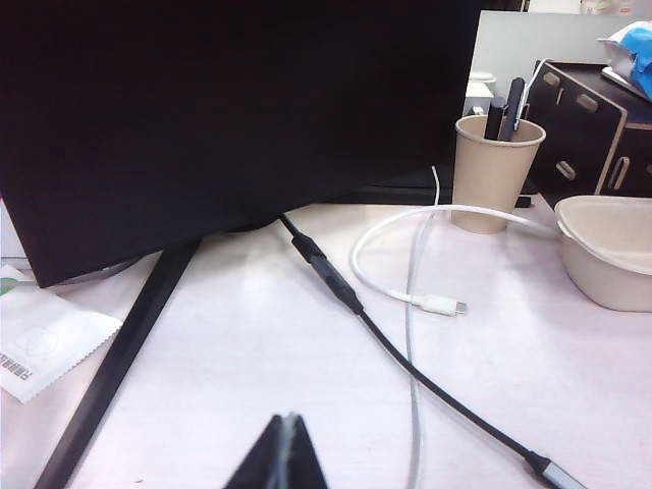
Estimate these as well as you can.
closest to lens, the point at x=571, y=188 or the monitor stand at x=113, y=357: the monitor stand at x=113, y=357
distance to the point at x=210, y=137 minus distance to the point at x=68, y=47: 6.7 cm
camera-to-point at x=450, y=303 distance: 33.5 cm
